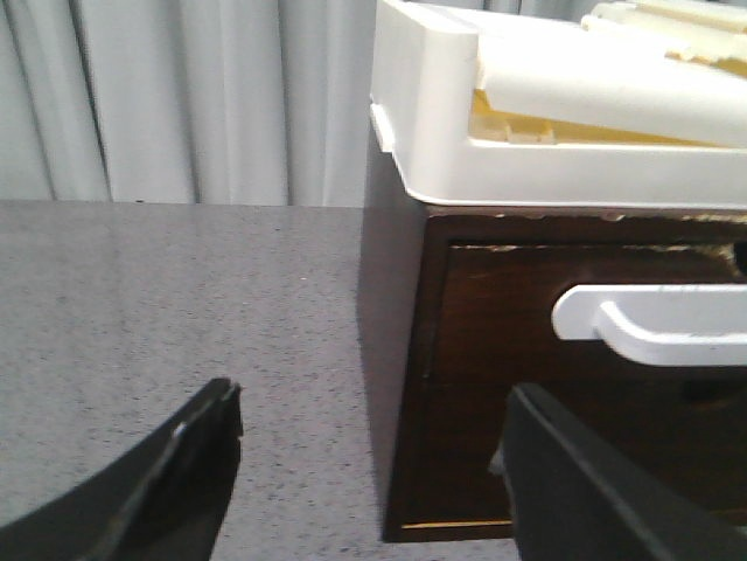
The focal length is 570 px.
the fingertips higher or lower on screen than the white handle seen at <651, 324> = Lower
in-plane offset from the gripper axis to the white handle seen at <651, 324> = Right 13.6 centimeters and down 5.6 centimeters
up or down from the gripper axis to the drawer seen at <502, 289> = Down
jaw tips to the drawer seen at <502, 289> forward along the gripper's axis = 15.0 centimeters
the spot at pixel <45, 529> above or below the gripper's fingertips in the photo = Below
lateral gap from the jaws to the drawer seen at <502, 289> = Right 6.3 centimeters
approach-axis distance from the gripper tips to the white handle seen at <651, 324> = 15.1 centimeters
